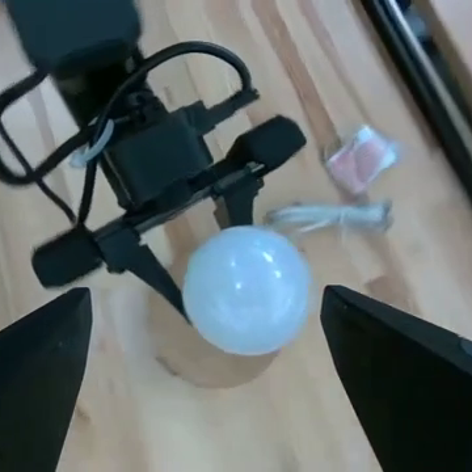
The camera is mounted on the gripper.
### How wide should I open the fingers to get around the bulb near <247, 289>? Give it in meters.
0.06 m

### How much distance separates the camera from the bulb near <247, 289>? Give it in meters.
0.18 m

